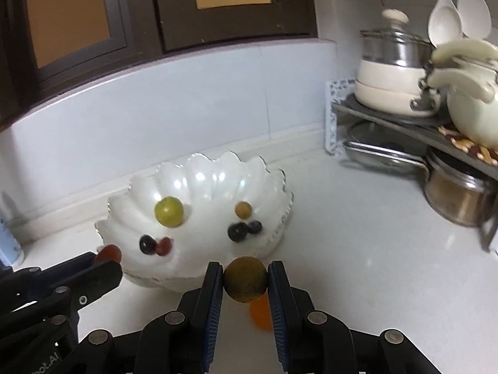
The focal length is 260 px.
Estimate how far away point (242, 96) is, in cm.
47.4
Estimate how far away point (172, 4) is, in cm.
38.3
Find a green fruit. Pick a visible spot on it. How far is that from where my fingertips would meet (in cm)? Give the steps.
Where the fingertips would meet: pixel (246, 270), depth ~ 12.9 cm
Green fruit: pixel (168, 211), depth ~ 38.1 cm
Forward = object depth - fingertip depth = 38.1 - 12.9 = 25.2 cm
Right of the fingertips ~ -11.8 cm
Down from the fingertips ~ -1.9 cm
Straight-line distance = sqrt(forward**2 + right**2 + down**2) = sqrt(25.2**2 + (-11.8)**2 + (-1.9)**2) = 27.9 cm
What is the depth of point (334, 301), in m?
0.27
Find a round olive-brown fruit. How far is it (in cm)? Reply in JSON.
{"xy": [244, 277], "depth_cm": 11.3}
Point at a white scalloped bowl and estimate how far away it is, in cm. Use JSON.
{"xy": [209, 186], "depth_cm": 45.9}
